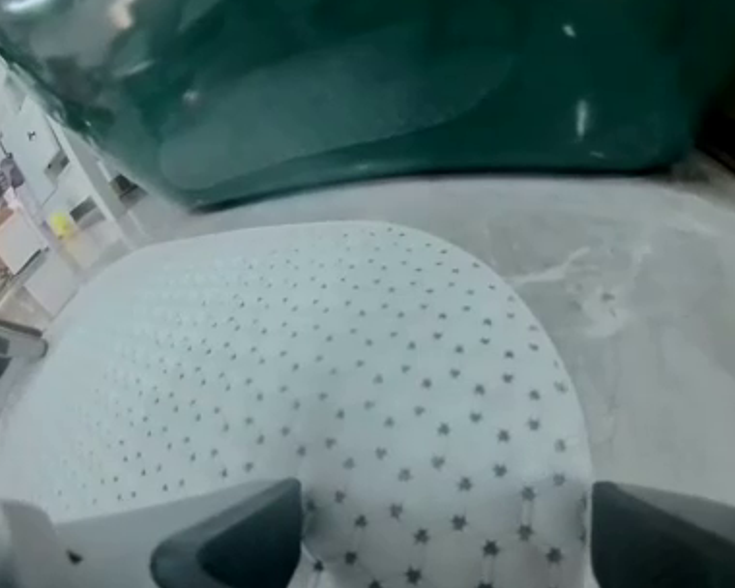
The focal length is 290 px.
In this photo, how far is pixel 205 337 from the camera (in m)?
0.202

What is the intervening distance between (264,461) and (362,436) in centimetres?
5.0

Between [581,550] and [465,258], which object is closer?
[581,550]

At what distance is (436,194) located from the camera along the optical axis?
27.2cm

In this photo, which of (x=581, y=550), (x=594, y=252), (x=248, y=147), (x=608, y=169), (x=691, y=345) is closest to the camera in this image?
(x=581, y=550)

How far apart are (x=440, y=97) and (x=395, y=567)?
318 millimetres

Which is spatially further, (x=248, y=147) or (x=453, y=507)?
(x=248, y=147)

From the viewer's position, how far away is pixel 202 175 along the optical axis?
14.69 inches

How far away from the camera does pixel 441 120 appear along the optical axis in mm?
250

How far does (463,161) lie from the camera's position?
27.4cm

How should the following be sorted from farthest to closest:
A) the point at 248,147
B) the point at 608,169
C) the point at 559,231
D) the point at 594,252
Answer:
the point at 248,147
the point at 608,169
the point at 559,231
the point at 594,252

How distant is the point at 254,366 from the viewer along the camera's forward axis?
16.9cm

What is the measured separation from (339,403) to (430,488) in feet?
0.194

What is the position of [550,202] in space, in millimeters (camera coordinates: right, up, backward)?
(155, 87, -223)

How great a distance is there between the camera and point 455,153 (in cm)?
27.0

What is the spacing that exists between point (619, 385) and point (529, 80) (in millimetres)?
246

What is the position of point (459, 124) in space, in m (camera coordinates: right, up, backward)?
(0.077, 0.159, -0.247)

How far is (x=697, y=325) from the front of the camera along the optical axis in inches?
4.02

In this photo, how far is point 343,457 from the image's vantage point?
11.6cm

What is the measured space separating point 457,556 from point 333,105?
338 mm

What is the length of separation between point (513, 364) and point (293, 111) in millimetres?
302

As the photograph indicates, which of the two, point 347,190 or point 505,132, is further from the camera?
point 347,190

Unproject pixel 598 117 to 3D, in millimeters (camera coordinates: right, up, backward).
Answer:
(193, 170, -195)
